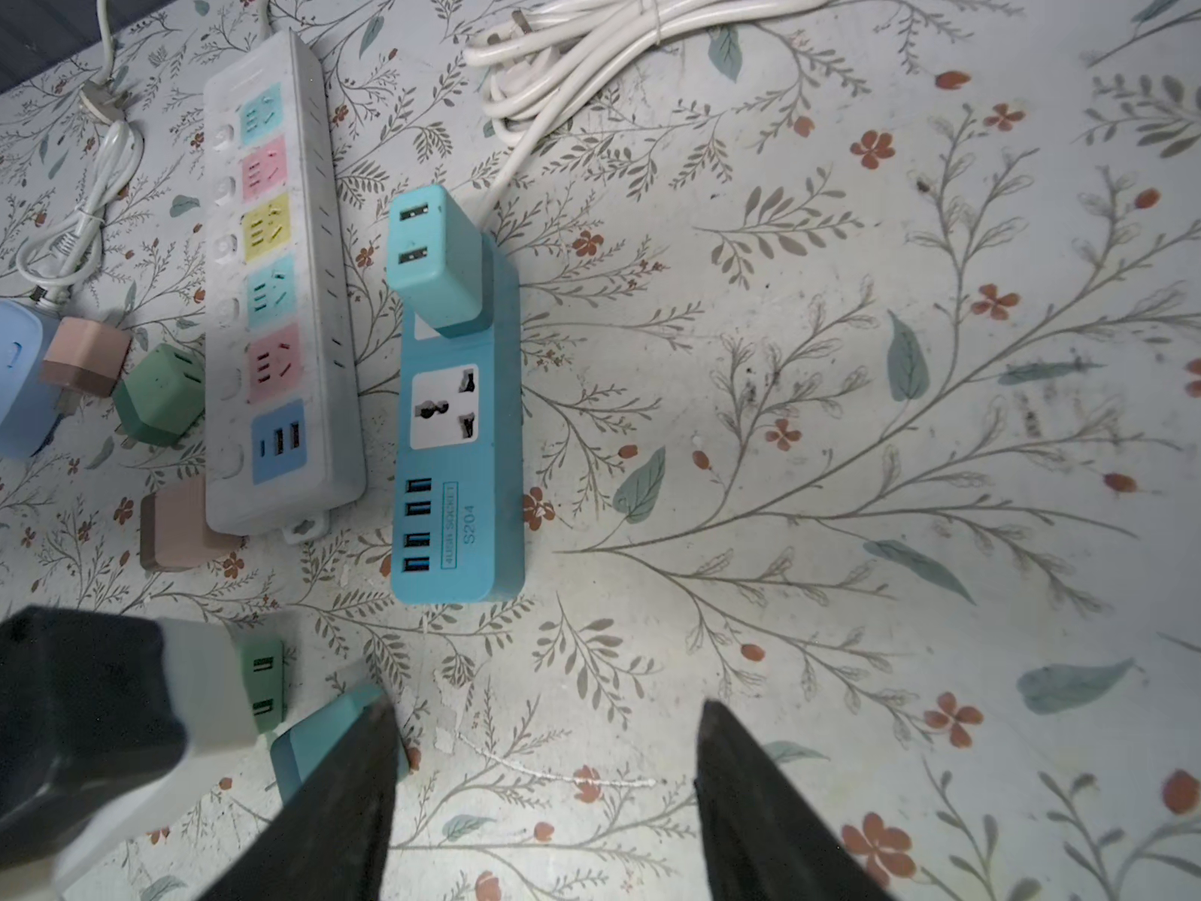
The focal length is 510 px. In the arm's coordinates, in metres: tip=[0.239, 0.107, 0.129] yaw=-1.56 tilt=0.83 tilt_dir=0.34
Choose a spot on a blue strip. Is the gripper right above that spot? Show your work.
Blue strip: at (468, 548)
Going straight down, the gripper lands at: (640, 664)
Gap right in the image ≈ -0.063 m
Gap up in the image ≈ 0.042 m
Image right, in the arm's axes = (cos(yaw), sin(yaw)) = (cos(-1.56), sin(-1.56)) = (0.011, -1.000)
Image up, in the arm's axes = (-sin(yaw), cos(yaw)) = (1.000, 0.011)
Move = gap right * image right + gap up * image up = -0.063 * (0.011, -1.000) + 0.042 * (1.000, 0.011) = (0.041, 0.063) m
Target = tip + move = (0.239, 0.107) + (0.041, 0.063) = (0.280, 0.170) m
Distance to move = sqrt(0.041^2 + 0.063^2) = 0.075 m
Lined up (within 0.02 m)? 0.075 >= 0.02, so no
